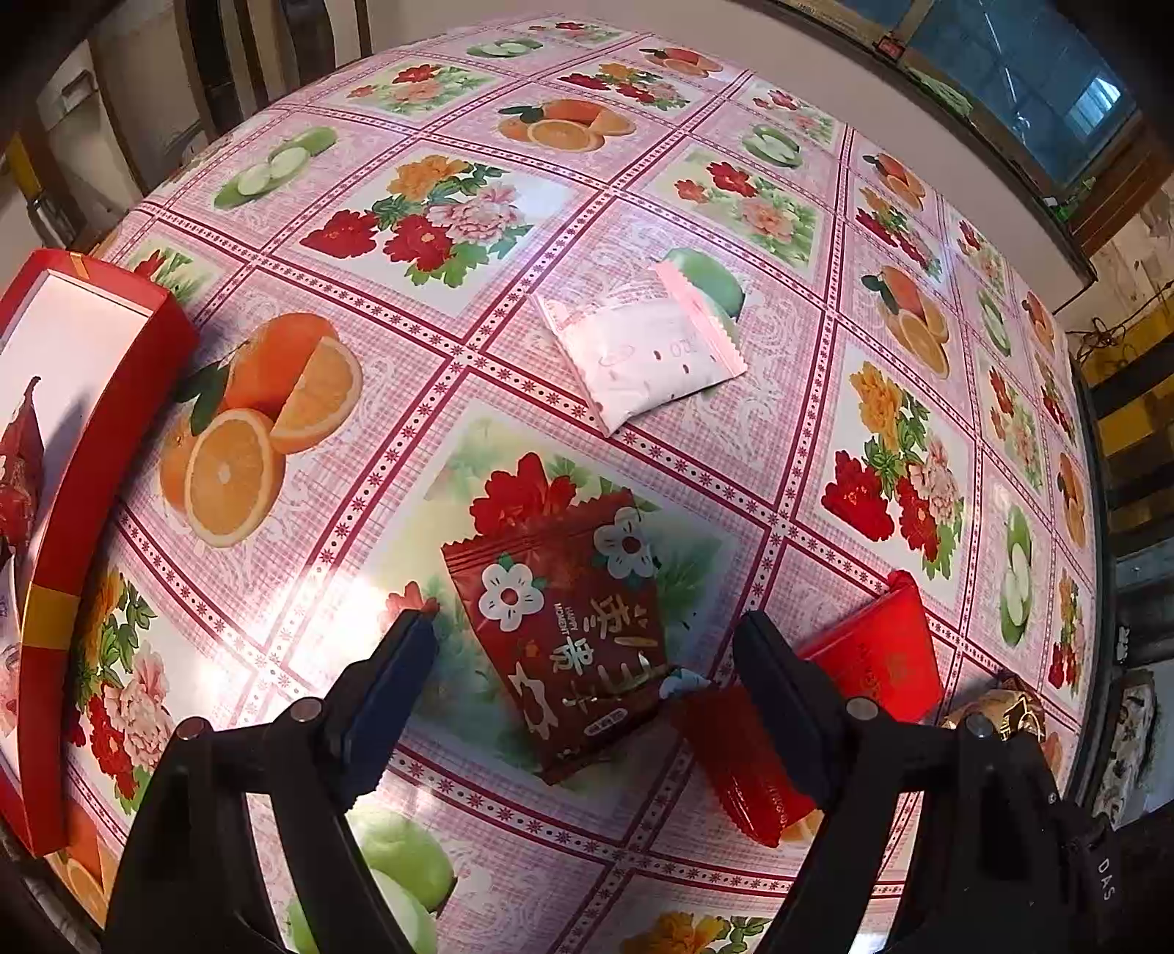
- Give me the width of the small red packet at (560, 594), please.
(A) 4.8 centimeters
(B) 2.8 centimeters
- A
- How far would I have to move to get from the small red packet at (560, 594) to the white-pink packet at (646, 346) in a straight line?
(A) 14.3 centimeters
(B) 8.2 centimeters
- B
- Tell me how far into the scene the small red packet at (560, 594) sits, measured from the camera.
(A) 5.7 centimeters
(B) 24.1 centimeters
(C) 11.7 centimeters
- C
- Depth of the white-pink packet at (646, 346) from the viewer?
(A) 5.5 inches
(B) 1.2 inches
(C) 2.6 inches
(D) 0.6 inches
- A
